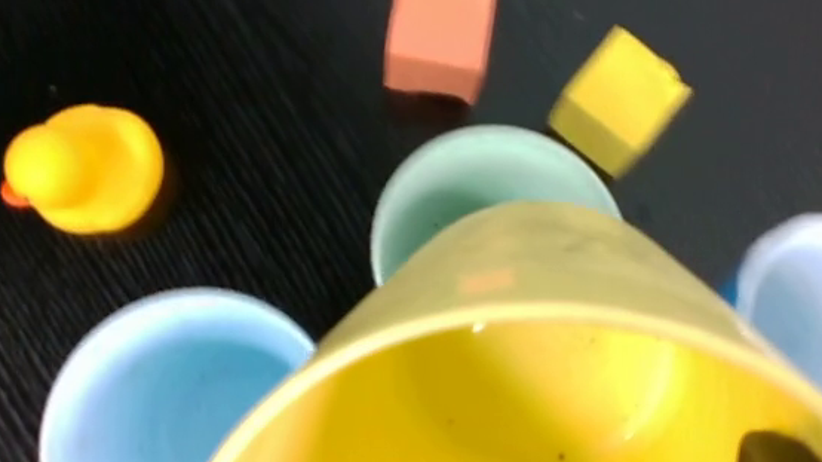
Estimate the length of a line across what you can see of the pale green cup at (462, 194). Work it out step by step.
Real size ≈ 7.3 cm
Edges: (375, 219), (583, 161)
Size in pixels = √((583 − 375)² + (219 − 161)²) = 216 px
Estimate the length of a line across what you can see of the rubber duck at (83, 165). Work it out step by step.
Real size ≈ 4.7 cm
Edges: (77, 234), (90, 104)
Size in pixels = √((90 − 77)² + (234 − 104)²) = 131 px
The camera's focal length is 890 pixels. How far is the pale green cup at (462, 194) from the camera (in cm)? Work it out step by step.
Depth = focal length × real size / size in pixels = 890 × 7.3 / 216 = 30.1 cm
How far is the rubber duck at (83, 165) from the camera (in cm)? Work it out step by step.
Depth = focal length × real size / size in pixels = 890 × 4.7 / 131 = 31.9 cm
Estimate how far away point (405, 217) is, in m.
0.293
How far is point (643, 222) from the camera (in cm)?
36.1
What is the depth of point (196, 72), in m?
0.353
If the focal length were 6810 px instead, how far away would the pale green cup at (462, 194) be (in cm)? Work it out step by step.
Depth = focal length × real size / size in pixels = 6810 × 7.3 / 216 = 230.2 cm
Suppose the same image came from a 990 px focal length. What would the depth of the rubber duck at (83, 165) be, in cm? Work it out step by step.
Depth = focal length × real size / size in pixels = 990 × 4.7 / 131 = 35.5 cm
